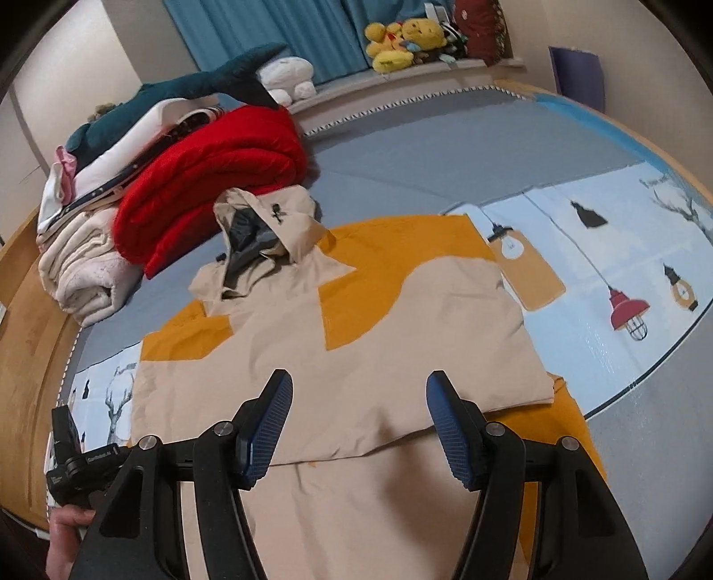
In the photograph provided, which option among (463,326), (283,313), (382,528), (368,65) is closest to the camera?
(382,528)

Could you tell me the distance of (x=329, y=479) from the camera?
211mm

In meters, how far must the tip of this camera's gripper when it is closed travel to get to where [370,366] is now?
0.13

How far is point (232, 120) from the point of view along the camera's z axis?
531 millimetres

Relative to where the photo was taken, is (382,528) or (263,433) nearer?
(263,433)

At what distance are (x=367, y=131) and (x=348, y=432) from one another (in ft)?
2.74

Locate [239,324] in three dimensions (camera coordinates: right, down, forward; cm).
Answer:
(-17.0, 3.1, 36.7)

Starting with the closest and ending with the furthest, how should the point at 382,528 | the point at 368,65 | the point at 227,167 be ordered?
the point at 382,528 → the point at 227,167 → the point at 368,65

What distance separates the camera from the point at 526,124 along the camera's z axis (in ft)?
1.69

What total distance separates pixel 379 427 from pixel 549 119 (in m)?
0.86

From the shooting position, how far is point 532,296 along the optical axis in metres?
0.27

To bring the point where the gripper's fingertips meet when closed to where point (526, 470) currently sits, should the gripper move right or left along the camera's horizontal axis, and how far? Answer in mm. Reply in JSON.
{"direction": "right", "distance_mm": 47}

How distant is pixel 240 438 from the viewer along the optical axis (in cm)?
7.0

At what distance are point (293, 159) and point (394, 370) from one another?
1.770ft

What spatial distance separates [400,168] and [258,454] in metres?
0.57

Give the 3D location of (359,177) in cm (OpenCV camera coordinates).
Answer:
(0.2, -27.1, 55.6)

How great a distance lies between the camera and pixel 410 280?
304 millimetres

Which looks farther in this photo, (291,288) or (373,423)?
(291,288)

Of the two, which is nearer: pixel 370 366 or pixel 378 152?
pixel 370 366

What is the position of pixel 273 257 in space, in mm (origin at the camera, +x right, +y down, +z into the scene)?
(-137, -72, 425)

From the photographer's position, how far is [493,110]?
0.62 meters

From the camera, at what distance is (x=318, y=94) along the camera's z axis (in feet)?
2.76

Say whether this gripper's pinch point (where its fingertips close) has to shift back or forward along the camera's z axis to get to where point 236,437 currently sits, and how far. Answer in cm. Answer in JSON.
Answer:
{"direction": "back", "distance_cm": 5.8}

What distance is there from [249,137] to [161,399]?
1.756ft

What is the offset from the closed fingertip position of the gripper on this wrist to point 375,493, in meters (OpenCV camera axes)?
(0.013, 0.125, 0.064)

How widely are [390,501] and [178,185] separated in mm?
695

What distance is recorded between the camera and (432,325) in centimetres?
25.8
